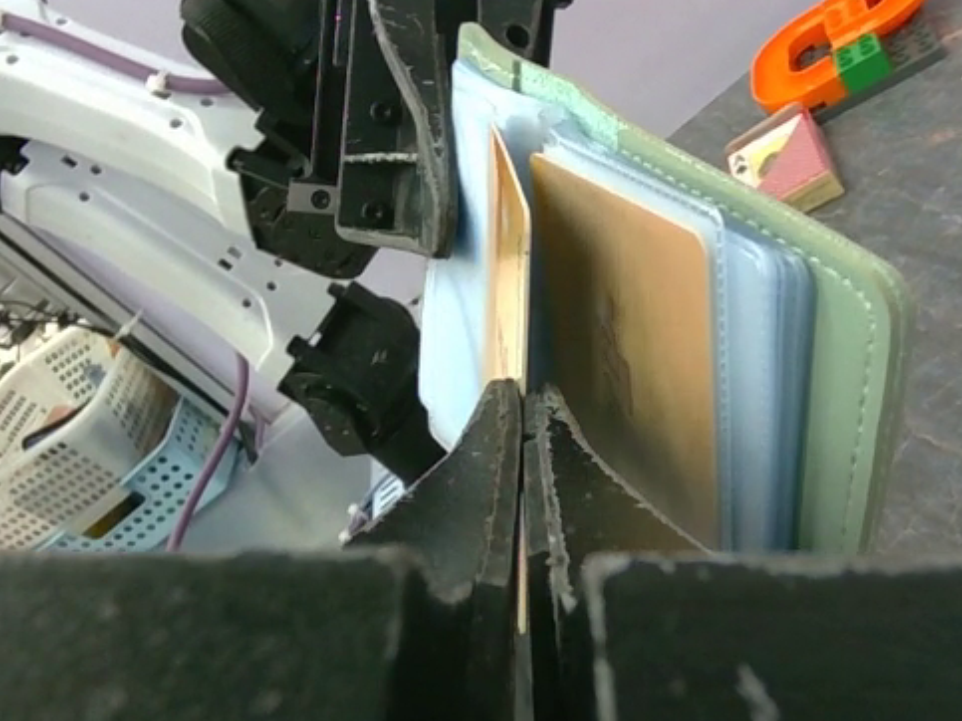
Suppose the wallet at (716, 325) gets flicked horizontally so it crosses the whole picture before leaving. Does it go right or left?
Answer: Left
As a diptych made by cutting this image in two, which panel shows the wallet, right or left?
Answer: Right
